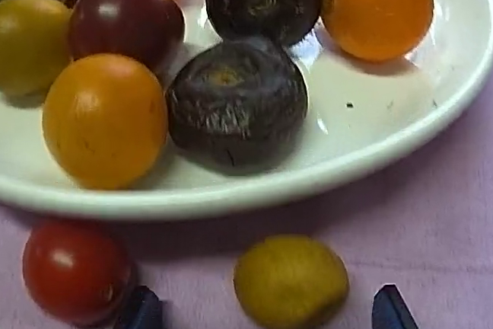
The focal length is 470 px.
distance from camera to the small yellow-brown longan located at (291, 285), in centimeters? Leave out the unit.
10.6
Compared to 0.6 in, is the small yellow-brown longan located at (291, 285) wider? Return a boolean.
true
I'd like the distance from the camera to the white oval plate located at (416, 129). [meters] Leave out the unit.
0.115
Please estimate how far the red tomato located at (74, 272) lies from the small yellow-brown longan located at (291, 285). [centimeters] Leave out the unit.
5.3
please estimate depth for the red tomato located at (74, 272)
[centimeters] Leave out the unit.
10.7
